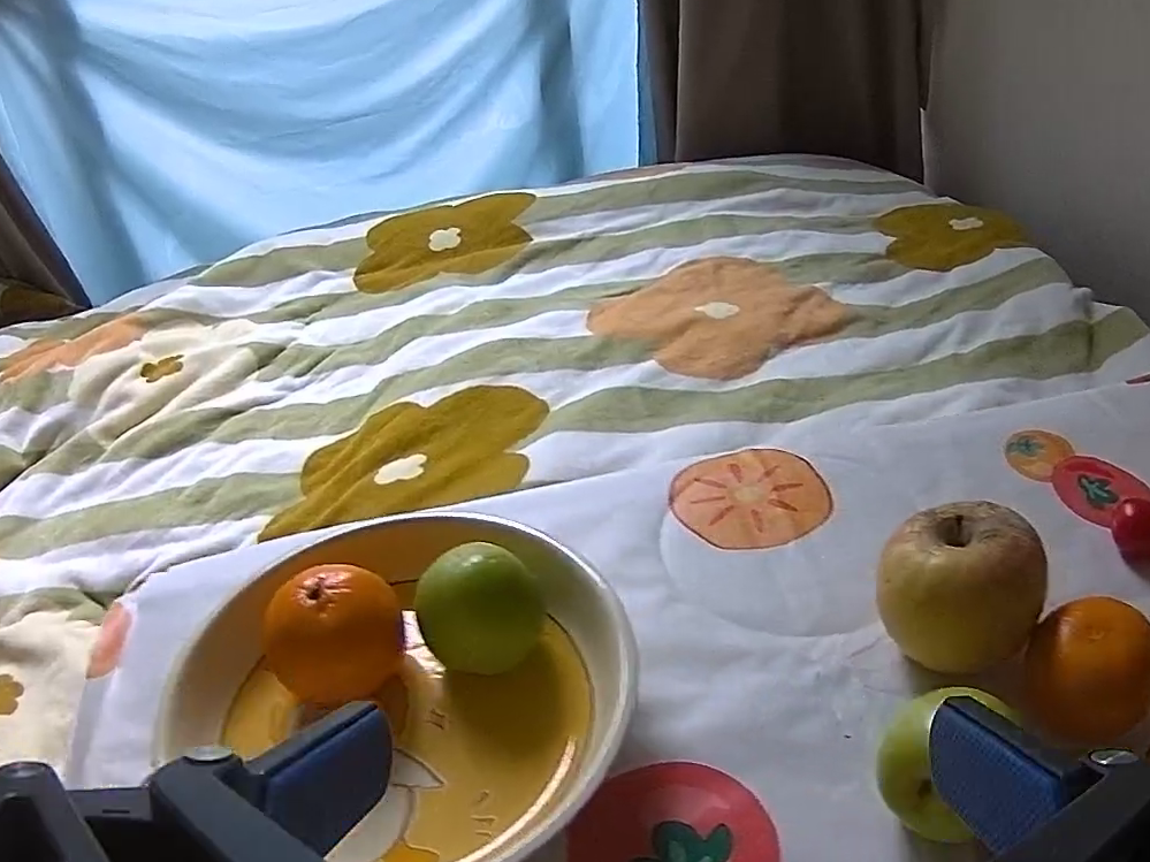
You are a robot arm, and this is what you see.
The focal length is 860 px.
Query: Knock the green apple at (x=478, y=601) into the orange at (x=1091, y=653): which way does the orange at (x=1091, y=653) go on camera, right or left?
1: right 2: left
Result: 1: right
Query: If you cut out the green apple and the orange at (x=1091, y=653) and pasted them in a row keeping their left-to-right order, which would be leftmost, the orange at (x=1091, y=653) or the green apple?
1: the green apple 2: the orange
Result: 1: the green apple
